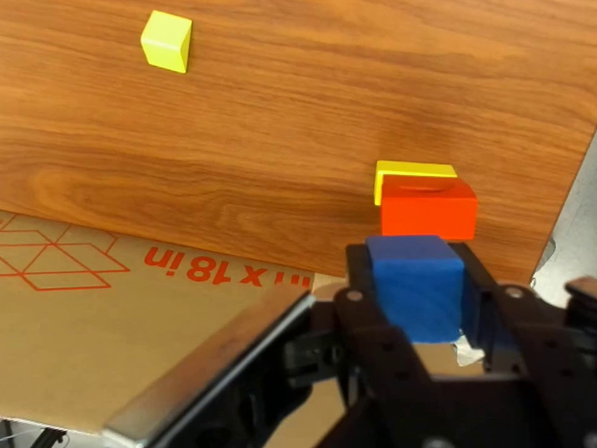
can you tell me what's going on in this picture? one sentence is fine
a black gripper holds a blue block near a red block and a yellow one, with another small yellow block farther off on a wood-grain surface and some printed cardboard alongside.
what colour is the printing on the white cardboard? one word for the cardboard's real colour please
brown
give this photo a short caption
gripper holding a blue block
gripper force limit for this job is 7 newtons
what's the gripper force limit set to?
7 newtons
Next: depth of the cardboard sheet at pixel 31,348 minus depth of the point at 444,330.
0.211 m.
please estimate depth for the yellow wedge at pixel 166,40
0.346 m.
how far is the yellow wedge at pixel 166,40 from the blue cube at pixel 417,302 in real life
0.287 m.
